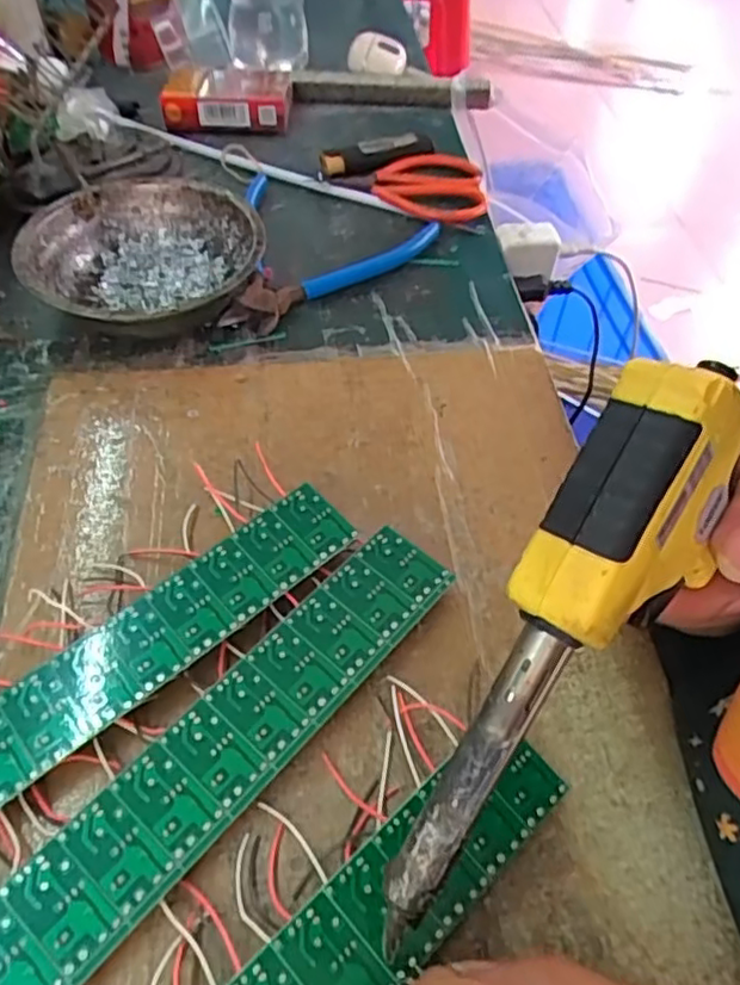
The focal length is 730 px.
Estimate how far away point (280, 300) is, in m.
0.429
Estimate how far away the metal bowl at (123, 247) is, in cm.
40.3
